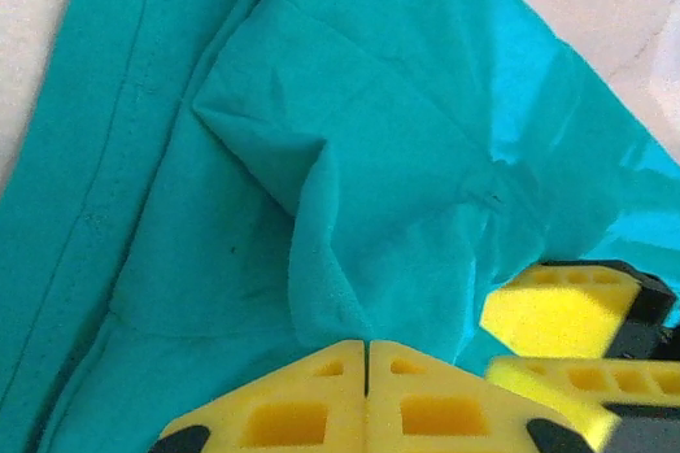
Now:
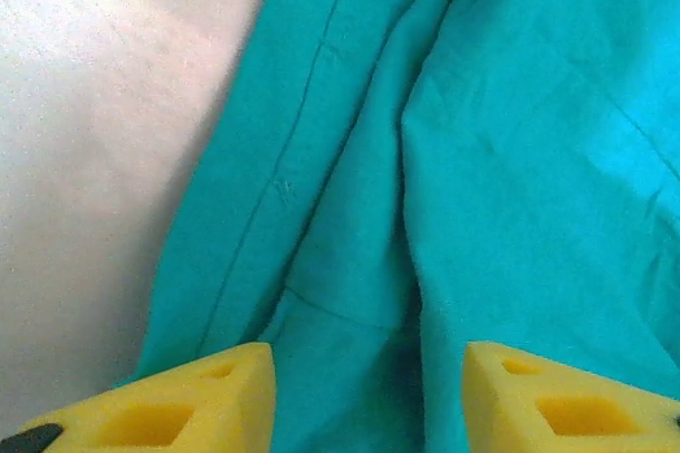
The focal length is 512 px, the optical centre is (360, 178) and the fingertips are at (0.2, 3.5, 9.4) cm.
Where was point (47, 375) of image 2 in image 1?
out of view
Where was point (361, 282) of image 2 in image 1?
[178, 299]
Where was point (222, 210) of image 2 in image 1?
[27, 250]
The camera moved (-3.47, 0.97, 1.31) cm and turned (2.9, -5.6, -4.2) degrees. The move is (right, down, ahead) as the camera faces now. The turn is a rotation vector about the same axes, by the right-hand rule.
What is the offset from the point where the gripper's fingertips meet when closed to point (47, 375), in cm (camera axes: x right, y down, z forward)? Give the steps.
Match in image 1: out of view, so can't triangulate
Depth ≈ 9.3 cm
Right of the camera = (x - centre x) · depth / focal length = (47 - 360) · 9.3 / 512 = -5.7 cm
Down from the camera = (y - centre y) · depth / focal length = (375 - 178) · 9.3 / 512 = 3.6 cm
From the fingertips = (right, down, depth) - fingertips = (-5.7, 3.6, 9.3) - (0.2, 3.5, 9.4) = (-5.9, 0.1, -0.1) cm
Is that point where the fingertips would close? no
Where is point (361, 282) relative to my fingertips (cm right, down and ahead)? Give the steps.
Match in image 1: (178, 299)
Lens distortion: small
With the camera's turn undone = (178, 299) rotated by (-2.9, 5.6, 4.2) degrees = (222, 311)
Parallax in x = 222 - 361 = -139 px
Pixels from centre = 222 - 360 = -138 px
Depth = (focal length · move right - pixels from centre · move ahead) / parallax = (512 · (-3.47) - (-138) · 1.31) / (-139) = (-1776.64 - (-180.78)) / (-139) = -1595.86 / (-139) = 11.5 cm
Right of the camera = (x - centre x) · depth / focal length = (361 - 360) · 11.5 / 512 = 0.0 cm
Down from the camera = (y - centre y) · depth / focal length = (282 - 178) · 11.5 / 512 = 2.3 cm
From the fingertips = (right, down, depth) - fingertips = (0.0, 2.3, 11.5) - (0.2, 3.5, 9.4) = (-0.2, -1.2, 2.1) cm
Is that point where the fingertips would close? no
